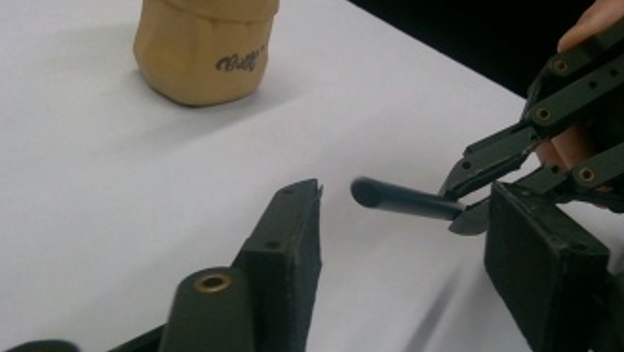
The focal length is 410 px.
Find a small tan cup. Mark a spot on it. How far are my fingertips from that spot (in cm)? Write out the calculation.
Where the fingertips would meet: pixel (399, 216), depth ≈ 11.2 cm
Small tan cup: pixel (206, 42), depth ≈ 24.1 cm
Forward = object depth − fingertip depth = 24.1 − 11.2 = 12.9 cm
Right of the fingertips ≈ -10.2 cm
Down from the fingertips ≈ -9.9 cm
Total distance = √(forward² + right² + down²) = √(12.9² + (-10.2)² + (-9.9)²) = 19.2 cm
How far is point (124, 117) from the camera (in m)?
0.241
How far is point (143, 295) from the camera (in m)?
0.169
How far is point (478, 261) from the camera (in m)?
0.257
